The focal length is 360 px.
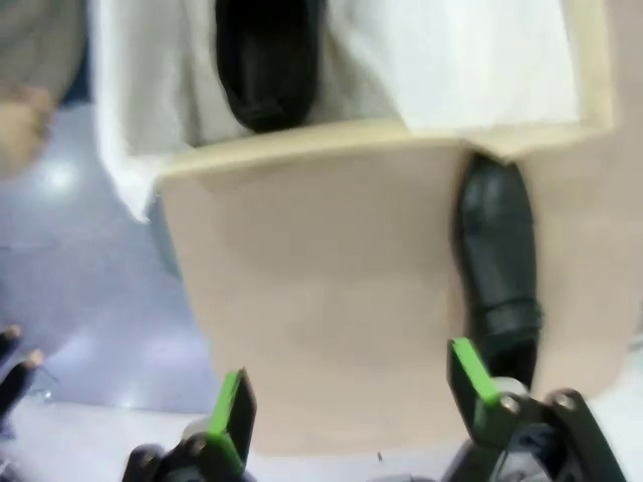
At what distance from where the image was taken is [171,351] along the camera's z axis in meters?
1.460

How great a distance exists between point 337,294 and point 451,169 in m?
0.167

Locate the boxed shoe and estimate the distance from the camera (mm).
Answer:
(264, 60), 264 mm

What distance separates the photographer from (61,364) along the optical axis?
156.0cm

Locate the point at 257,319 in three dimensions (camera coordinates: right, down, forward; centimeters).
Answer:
(-7.6, 6.4, 38.1)

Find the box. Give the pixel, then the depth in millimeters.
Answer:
(352, 138), 199 millimeters

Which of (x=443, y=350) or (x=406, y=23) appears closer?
(x=406, y=23)

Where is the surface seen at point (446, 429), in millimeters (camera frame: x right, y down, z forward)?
(164, 235, 451)

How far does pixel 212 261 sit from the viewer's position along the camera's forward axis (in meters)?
0.354

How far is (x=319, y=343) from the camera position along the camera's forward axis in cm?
39.2

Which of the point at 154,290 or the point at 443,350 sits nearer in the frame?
the point at 443,350

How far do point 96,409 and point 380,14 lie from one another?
2.198 metres

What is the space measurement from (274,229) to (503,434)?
0.287 m

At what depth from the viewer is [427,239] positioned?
0.342 m

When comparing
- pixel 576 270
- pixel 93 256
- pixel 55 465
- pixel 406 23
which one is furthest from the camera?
pixel 55 465

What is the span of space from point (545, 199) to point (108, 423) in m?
2.237

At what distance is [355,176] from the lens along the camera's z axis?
32.0 cm

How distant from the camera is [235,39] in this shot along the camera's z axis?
0.255 meters

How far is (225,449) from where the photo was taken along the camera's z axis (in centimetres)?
8.7

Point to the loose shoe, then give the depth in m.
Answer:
(497, 251), 0.295 m
